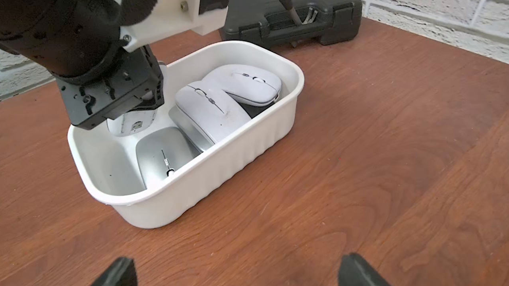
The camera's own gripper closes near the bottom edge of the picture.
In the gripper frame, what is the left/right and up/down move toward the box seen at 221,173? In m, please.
0.019 meters to the left, 0.073 meters down.
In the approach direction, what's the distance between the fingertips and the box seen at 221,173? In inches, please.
5.9 inches.
